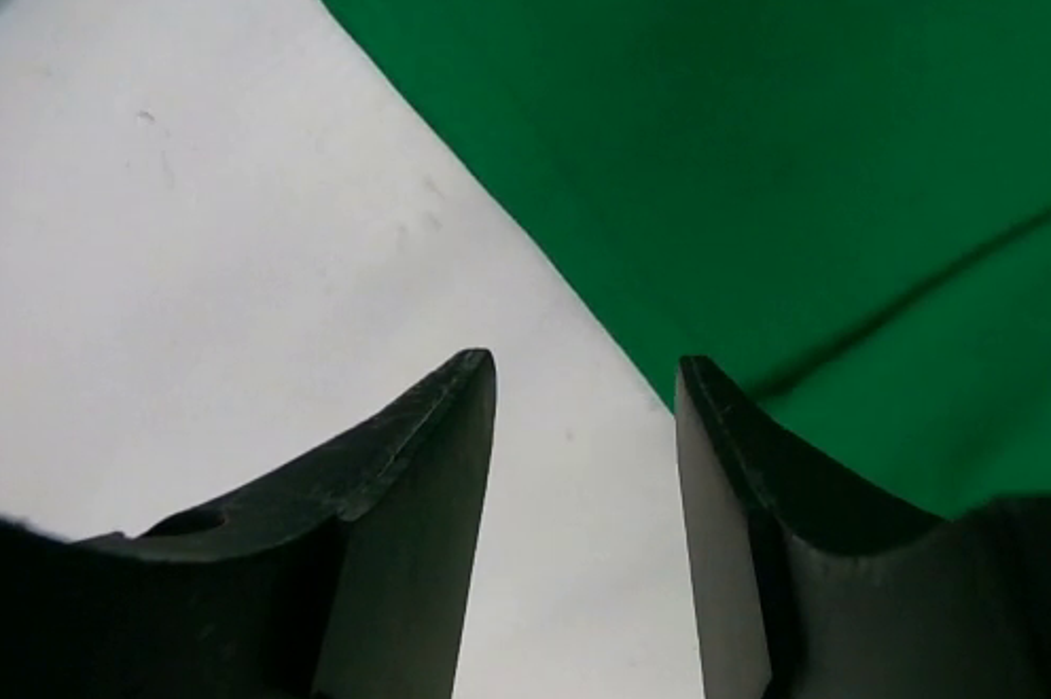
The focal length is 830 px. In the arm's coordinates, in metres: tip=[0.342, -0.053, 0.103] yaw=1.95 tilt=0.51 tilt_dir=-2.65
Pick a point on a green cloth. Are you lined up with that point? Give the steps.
Green cloth: at (850, 60)
Going straight down, the gripper lands at: (614, 223)
Offset right in the picture ≈ 0.058 m
Offset up in the picture ≈ 0.046 m
Picture right, in the arm's axes = (cos(yaw), sin(yaw)) = (cos(1.95), sin(1.95)) = (-0.370, 0.929)
Picture up, in the arm's axes = (-sin(yaw), cos(yaw)) = (-0.929, -0.370)
Move = offset right × picture right + offset up × picture up = 0.058 × (-0.370, 0.929) + 0.046 × (-0.929, -0.370) = (-0.064, 0.037) m
Target = tip + move = (0.342, -0.053) + (-0.064, 0.037) = (0.278, -0.016) m
Distance to move = √((-0.064)² + 0.037²) = 0.074 m
Lined up (within 0.02 m)? 0.074 ≥ 0.02, so no
